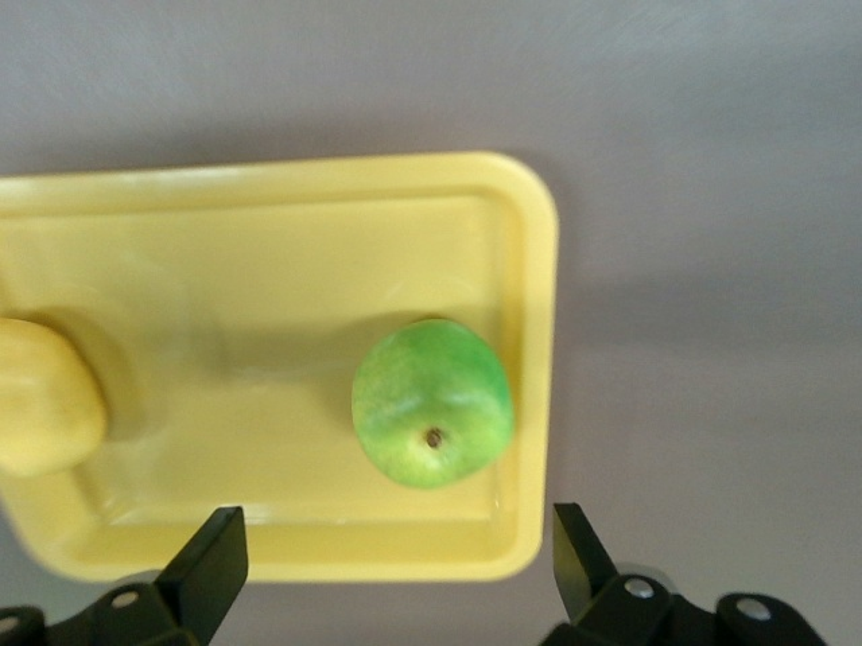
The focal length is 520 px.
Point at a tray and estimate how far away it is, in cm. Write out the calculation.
Pixel: (222, 295)
Edges: (90, 366), (550, 366)
Span in the image = 550 - 90 = 460 px
Real span: about 26.7 cm
Depth = focal length * real span / span in the image = 520 * 26.7 / 460 = 30.2 cm
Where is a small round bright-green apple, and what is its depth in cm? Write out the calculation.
Pixel: (433, 397)
Edges: (394, 331), (467, 475)
Span in the image = sqrt((467 - 394)^2 + (475 - 331)^2) = 161 px
Real span: about 7.7 cm
Depth = focal length * real span / span in the image = 520 * 7.7 / 161 = 24.9 cm
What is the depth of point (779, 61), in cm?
22.8
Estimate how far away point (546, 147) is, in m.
0.249
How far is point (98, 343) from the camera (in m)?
0.301
